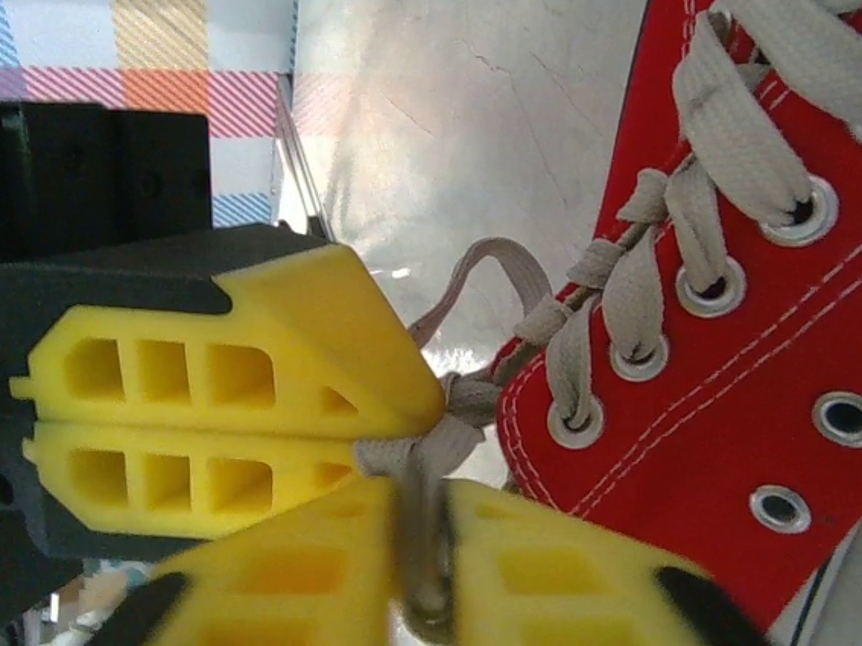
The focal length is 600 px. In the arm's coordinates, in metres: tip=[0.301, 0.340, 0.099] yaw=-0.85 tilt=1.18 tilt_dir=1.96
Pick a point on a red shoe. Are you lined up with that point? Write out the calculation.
Red shoe: at (719, 424)
Going straight down, the gripper lands at: (542, 479)
Offset right in the image ≈ 0.016 m
Offset up in the image ≈ 0.012 m
Image right, in the arm's axes = (cos(yaw), sin(yaw)) = (cos(-0.85), sin(-0.85)) = (0.660, -0.751)
Image up, in the arm's axes = (-sin(yaw), cos(yaw)) = (0.751, 0.660)
Move = offset right * image right + offset up * image up = 0.016 * (0.660, -0.751) + 0.012 * (0.751, 0.660) = (0.020, -0.004) m
New position = tip + move = (0.301, 0.340) + (0.020, -0.004) = (0.321, 0.336) m
Distance to move = sqrt(0.020^2 + (-0.004)^2) = 0.02040 m
Lined up (within 0.02 m)? 0.02040 >= 0.02, so no
